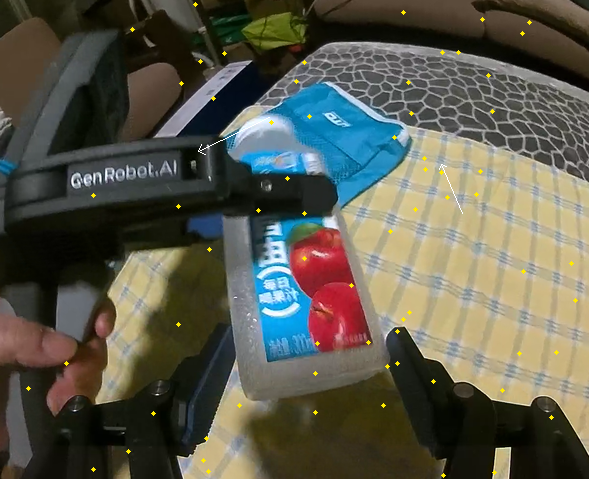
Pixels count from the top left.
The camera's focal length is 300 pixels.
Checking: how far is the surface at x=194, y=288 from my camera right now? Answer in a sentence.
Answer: The surface at x=194, y=288 sits 27.8 cm from the camera.
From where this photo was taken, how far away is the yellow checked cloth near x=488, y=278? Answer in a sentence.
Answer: From where the picture was taken, the yellow checked cloth near x=488, y=278 is about 21.0 cm away.
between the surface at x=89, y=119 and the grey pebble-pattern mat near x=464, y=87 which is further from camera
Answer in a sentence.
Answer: Between the surface at x=89, y=119 and the grey pebble-pattern mat near x=464, y=87, the one lying at greater depth is the grey pebble-pattern mat near x=464, y=87.
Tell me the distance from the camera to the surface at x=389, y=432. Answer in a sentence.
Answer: The camera sees the surface at x=389, y=432 at a depth of 17.0 cm.
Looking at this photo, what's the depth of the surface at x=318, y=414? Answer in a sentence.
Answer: From the lens, the surface at x=318, y=414 is about 19.0 cm away.
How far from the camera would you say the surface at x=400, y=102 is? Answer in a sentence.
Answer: The camera sees the surface at x=400, y=102 at a depth of 36.2 cm.
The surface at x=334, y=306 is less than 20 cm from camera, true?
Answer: yes
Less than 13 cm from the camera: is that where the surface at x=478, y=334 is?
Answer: no
